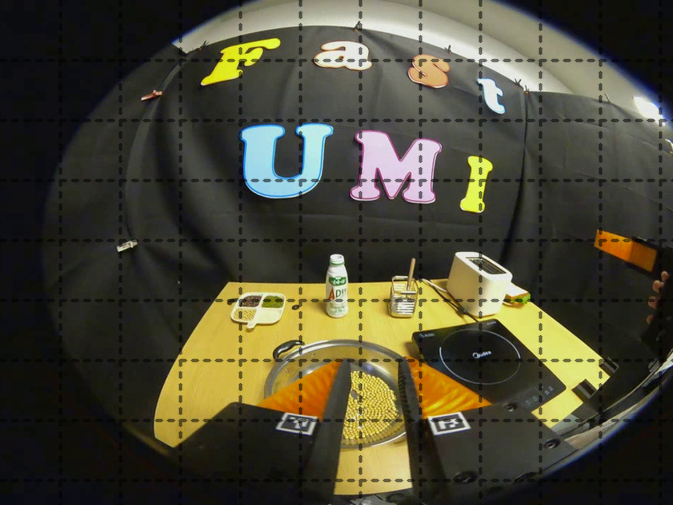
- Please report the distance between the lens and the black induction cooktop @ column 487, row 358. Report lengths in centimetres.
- 34.4 centimeters.
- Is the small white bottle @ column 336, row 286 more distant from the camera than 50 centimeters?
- Yep.
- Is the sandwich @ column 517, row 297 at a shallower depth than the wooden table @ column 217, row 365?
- Nope.
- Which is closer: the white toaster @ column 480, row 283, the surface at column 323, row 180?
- The white toaster @ column 480, row 283.
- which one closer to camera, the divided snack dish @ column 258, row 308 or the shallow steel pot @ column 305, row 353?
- The shallow steel pot.
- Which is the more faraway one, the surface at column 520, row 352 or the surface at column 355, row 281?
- The surface at column 355, row 281.
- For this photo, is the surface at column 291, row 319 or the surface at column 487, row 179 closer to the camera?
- The surface at column 291, row 319.
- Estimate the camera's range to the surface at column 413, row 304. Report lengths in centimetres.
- 60.2 centimeters.
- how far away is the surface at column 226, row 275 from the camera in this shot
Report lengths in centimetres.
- 80.3 centimeters.
